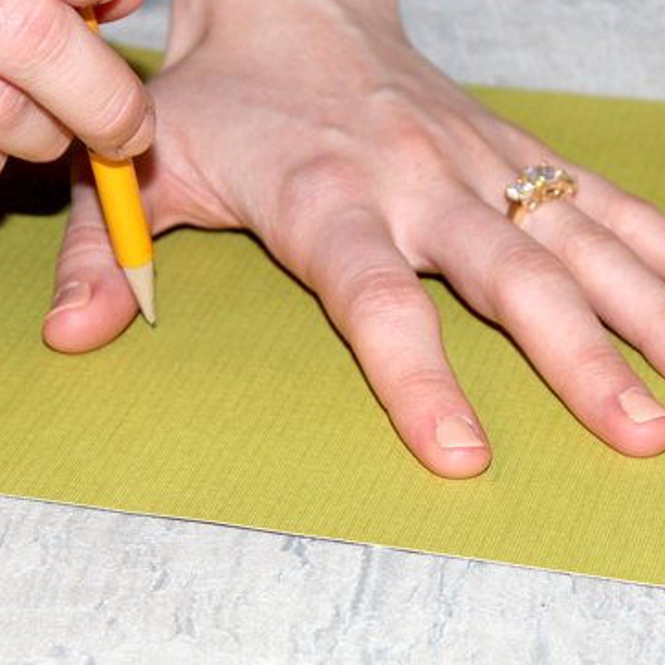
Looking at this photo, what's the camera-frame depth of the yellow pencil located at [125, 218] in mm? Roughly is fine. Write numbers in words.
four hundred eighty-two millimetres
